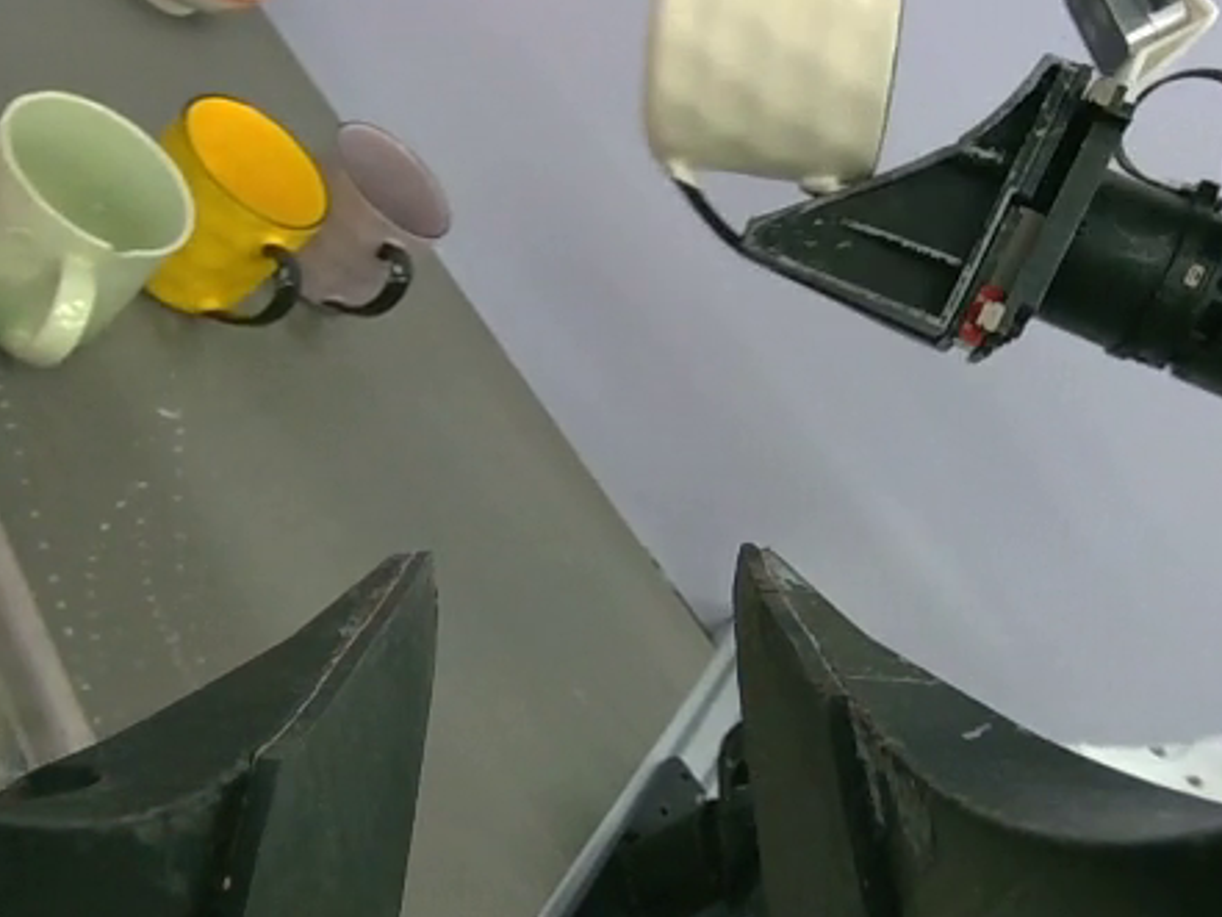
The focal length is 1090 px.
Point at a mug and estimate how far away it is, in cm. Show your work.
Position in the image: (777, 51)
Edge pixels: (648, 54), (897, 66)
Span in the image = sqrt((897 - 648)^2 + (66 - 54)^2) = 249 px
True span ≈ 8.4 cm
Depth = focal length * true span / span in the image = 1090 * 8.4 / 249 = 36.8 cm
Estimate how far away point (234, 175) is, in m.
0.540
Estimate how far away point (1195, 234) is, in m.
0.348
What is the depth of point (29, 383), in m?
0.485
